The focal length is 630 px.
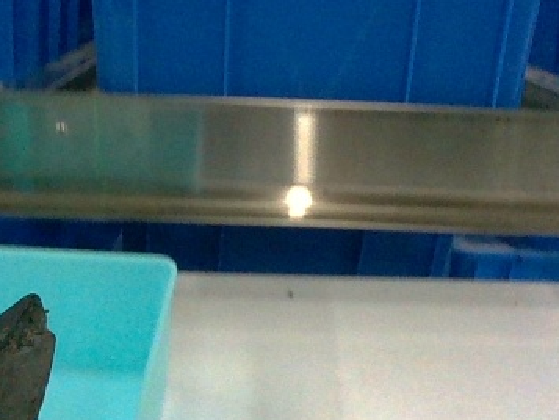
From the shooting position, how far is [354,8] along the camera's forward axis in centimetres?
44.1

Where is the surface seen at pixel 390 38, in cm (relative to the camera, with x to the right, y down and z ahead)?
(8.0, -12.4, 45.2)

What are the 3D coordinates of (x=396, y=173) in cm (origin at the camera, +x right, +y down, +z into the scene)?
(9.0, -2.9, 49.0)

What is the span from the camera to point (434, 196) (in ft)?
1.642

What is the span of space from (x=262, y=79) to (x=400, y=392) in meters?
0.248

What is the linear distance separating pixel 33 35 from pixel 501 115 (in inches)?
16.57

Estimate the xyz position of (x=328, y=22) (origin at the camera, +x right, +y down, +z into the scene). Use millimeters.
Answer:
(34, -134, 444)

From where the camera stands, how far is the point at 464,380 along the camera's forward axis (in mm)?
478

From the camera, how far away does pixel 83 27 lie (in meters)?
0.663

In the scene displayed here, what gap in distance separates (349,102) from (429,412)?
0.747ft

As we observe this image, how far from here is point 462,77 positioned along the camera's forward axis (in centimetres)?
46.9

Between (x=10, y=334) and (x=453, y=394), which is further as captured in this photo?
(x=453, y=394)

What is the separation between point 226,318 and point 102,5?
25.9 centimetres

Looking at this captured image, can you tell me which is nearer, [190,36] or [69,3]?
[190,36]

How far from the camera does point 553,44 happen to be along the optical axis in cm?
76.8

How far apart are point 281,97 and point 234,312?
0.180 meters

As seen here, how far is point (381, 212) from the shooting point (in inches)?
19.91

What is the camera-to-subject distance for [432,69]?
465 millimetres

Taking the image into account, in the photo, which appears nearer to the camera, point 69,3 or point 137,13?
point 137,13

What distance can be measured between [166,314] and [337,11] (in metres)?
0.239

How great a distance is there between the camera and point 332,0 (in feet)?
1.435

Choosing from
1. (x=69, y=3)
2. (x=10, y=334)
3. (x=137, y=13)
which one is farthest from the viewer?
(x=69, y=3)

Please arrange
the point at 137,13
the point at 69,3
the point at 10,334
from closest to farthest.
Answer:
the point at 10,334, the point at 137,13, the point at 69,3
